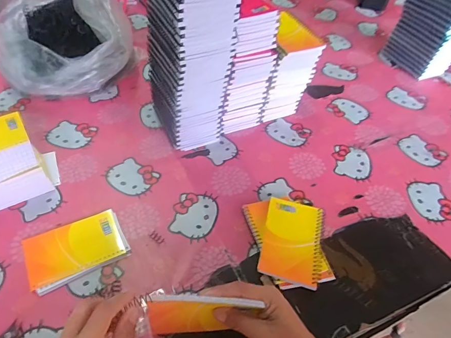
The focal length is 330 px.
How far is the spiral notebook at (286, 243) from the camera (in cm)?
48.1
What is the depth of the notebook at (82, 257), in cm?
47.2
